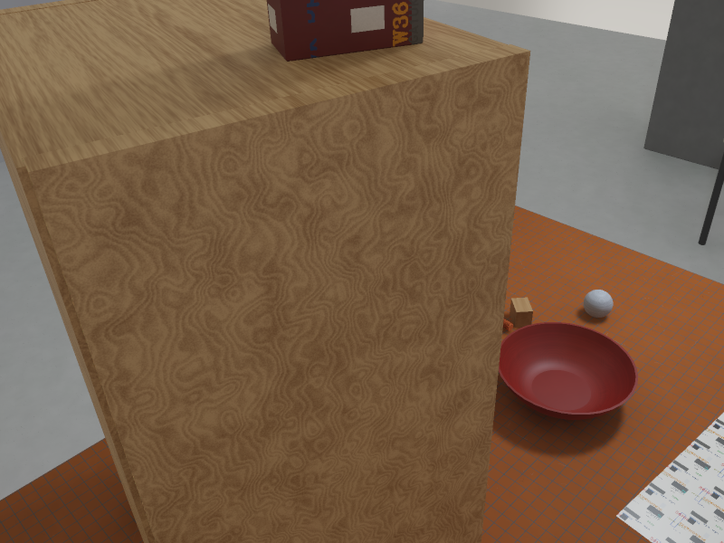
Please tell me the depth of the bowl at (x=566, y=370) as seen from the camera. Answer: 933 mm
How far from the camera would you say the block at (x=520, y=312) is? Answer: 1006 mm
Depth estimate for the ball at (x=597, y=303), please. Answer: 1008 mm
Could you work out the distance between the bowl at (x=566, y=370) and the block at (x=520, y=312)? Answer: 115 mm
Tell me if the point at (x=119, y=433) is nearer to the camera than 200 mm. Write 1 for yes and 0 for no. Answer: 0
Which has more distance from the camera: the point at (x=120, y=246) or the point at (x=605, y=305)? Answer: The point at (x=605, y=305)
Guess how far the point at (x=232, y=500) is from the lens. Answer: 410 mm
